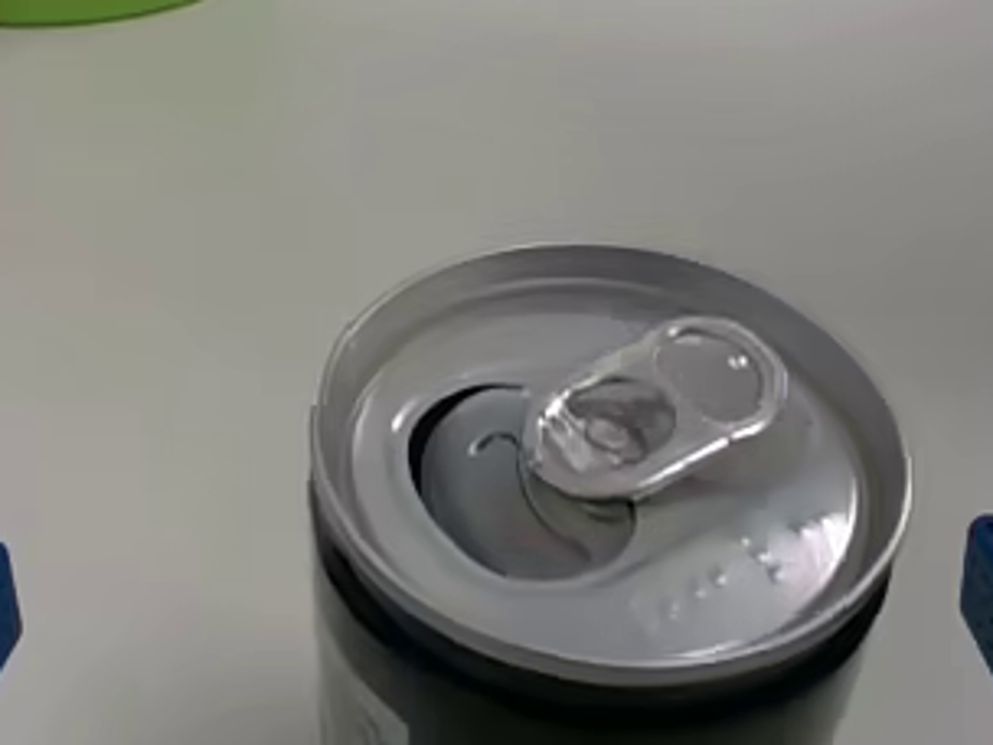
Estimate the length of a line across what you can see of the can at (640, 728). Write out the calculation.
Real size ≈ 4.7 cm
Edge pixels: (321, 728), (837, 728)
Size in the image = 837 − 321 = 516 px
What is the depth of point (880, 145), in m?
0.359
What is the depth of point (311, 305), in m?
0.287
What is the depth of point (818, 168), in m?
0.348
